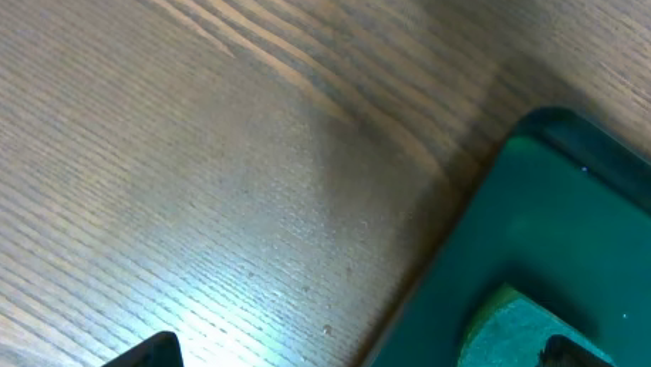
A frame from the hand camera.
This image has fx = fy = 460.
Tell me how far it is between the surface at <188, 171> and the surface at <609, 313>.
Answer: 24.5 cm.
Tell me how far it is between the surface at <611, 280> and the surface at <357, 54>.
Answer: 19.1 cm.
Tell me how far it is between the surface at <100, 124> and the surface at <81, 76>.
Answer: 2.7 cm.
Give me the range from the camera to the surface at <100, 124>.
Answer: 25.1 cm.
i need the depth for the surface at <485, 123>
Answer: 25.3 cm.
